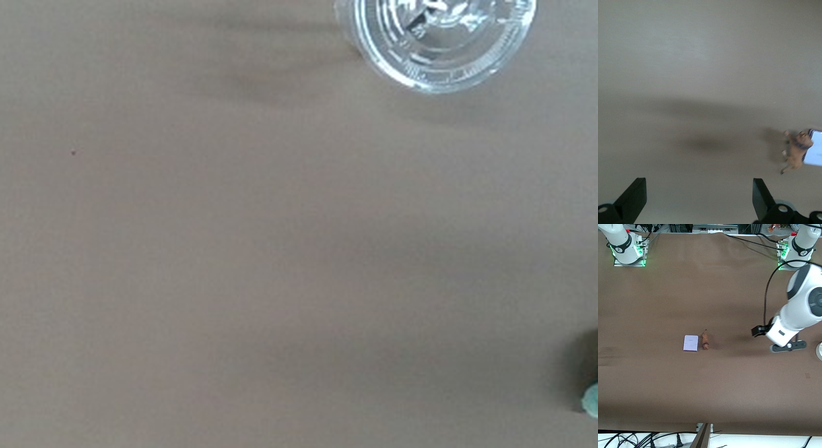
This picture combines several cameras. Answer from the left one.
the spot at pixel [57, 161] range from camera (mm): 545
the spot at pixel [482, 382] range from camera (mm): 650
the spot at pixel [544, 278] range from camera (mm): 635
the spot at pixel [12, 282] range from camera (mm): 561
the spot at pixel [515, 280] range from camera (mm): 631
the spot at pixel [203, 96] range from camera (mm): 552
